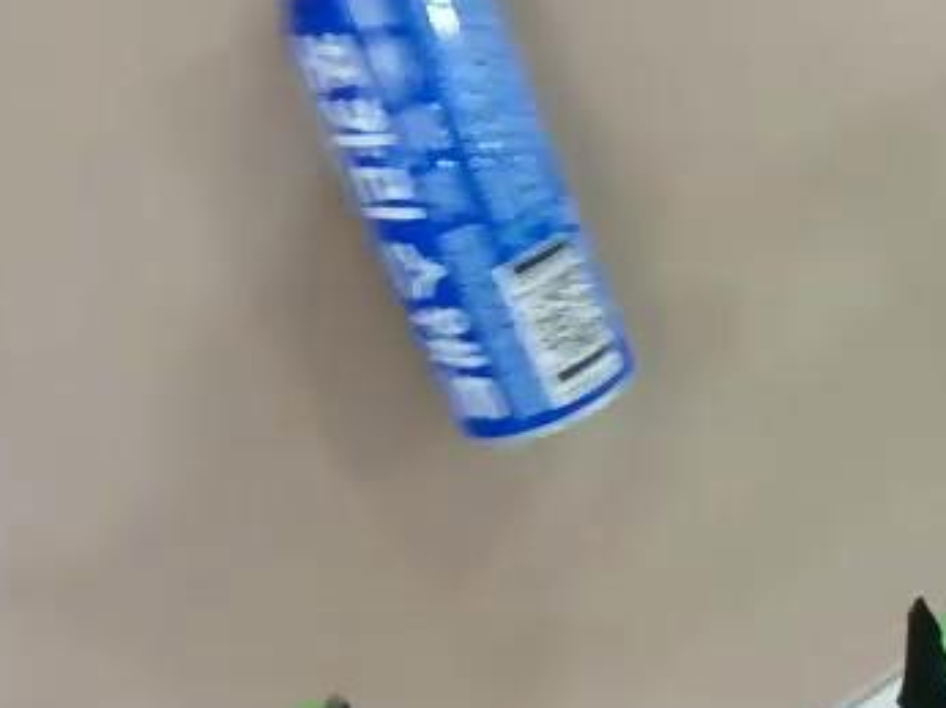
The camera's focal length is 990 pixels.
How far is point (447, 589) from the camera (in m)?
0.32
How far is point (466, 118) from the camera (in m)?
0.23
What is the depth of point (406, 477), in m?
0.30
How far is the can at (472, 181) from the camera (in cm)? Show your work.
True size ~ 5.2 cm
Edge pixels: (367, 224), (555, 148)
Size in pixels = sqrt((555 - 367)**2 + (224 - 148)**2) = 203 px
Distance from the camera = focal length * true size / size in pixels = 990 * 5.2 / 203 = 25.4 cm
